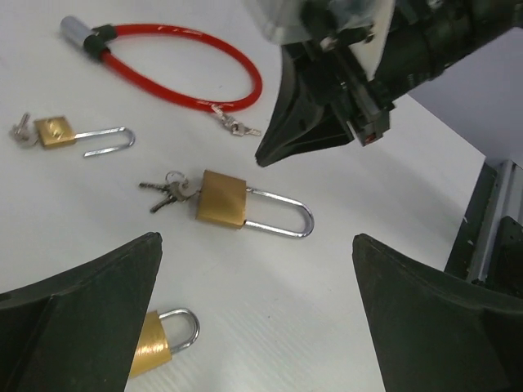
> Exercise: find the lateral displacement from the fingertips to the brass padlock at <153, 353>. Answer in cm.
7.2 left
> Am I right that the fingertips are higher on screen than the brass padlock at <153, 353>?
yes
